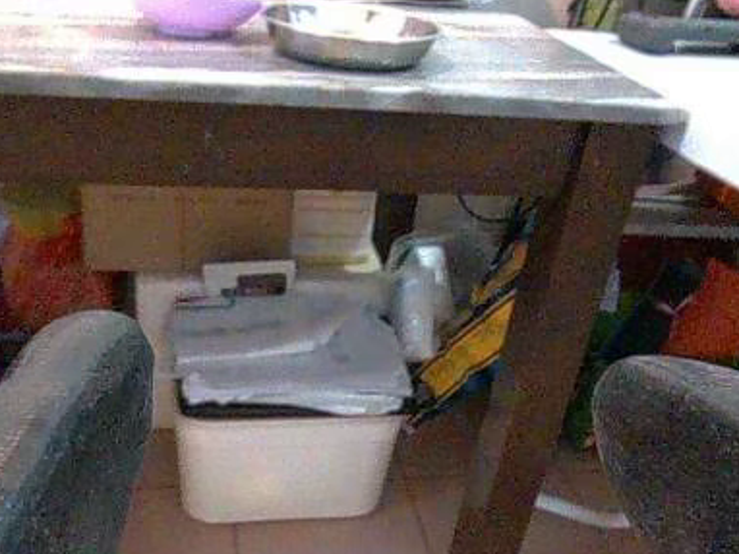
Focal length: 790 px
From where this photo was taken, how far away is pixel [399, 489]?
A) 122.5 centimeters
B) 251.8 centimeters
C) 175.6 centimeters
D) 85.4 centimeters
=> A)
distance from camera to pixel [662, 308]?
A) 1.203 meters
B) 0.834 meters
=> A)
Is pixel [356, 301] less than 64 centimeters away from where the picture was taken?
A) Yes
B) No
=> B)
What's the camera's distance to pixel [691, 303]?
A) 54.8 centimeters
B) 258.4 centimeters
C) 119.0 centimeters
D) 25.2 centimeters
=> C)
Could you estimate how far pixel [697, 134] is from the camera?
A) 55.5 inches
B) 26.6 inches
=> B)
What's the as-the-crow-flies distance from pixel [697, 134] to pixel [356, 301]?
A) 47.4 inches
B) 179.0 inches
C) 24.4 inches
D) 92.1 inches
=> C)
